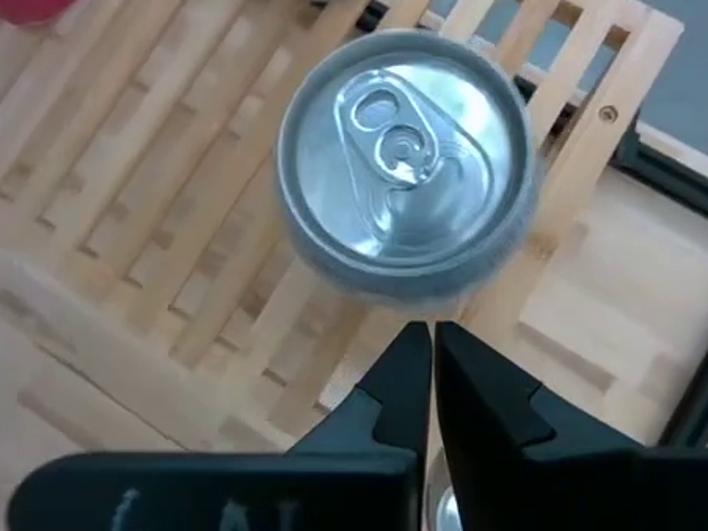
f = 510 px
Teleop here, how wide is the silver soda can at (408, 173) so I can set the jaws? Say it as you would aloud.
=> Fifty-six millimetres
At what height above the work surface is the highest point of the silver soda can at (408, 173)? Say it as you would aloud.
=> Two hundred eighty-nine millimetres
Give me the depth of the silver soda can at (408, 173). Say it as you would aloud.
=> One hundred eight millimetres
